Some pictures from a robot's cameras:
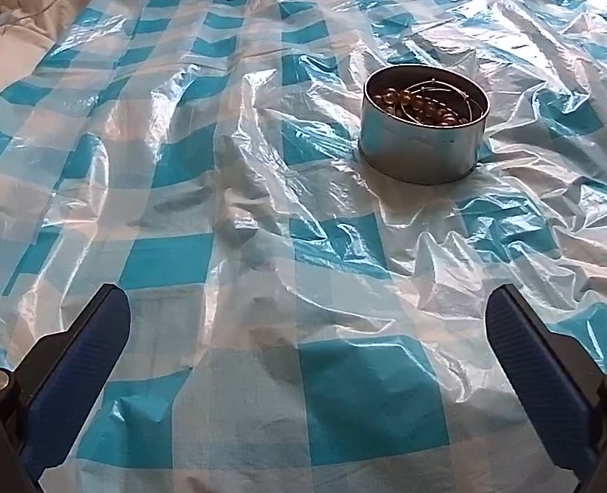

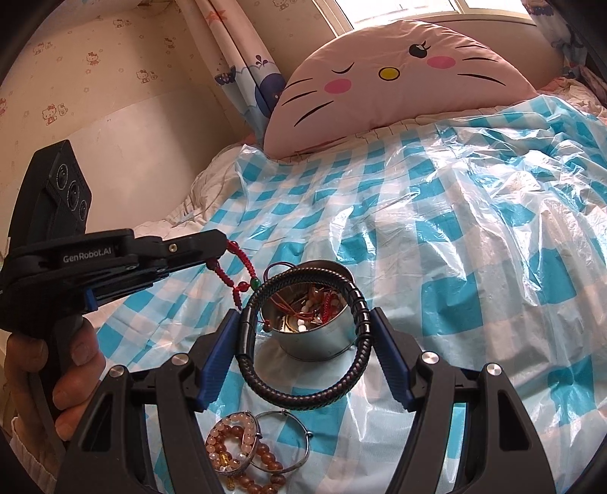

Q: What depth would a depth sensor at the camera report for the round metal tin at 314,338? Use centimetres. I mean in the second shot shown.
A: Approximately 19.0 centimeters.
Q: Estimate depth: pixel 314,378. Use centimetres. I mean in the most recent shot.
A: Approximately 19.1 centimeters.
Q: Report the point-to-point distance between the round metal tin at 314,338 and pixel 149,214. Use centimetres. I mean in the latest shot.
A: Approximately 89.0 centimeters.
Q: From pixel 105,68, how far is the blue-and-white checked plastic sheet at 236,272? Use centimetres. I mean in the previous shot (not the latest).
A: Approximately 35.0 centimeters.
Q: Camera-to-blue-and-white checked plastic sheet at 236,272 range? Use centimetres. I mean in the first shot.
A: Approximately 24.8 centimeters.
